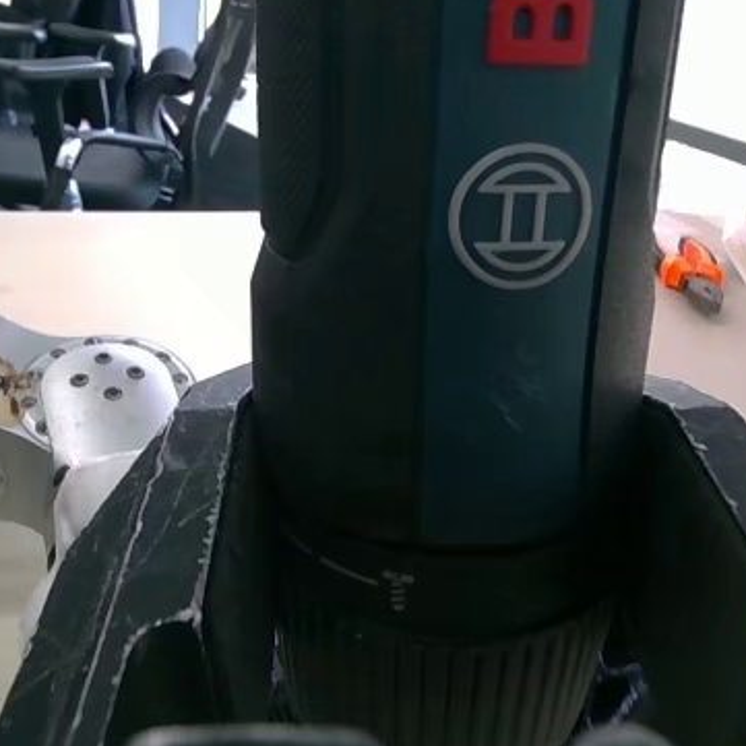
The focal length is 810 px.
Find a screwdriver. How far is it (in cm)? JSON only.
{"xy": [461, 222], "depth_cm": 6.2}
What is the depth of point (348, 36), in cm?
6.0
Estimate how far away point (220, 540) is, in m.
0.06
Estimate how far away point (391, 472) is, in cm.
6.9
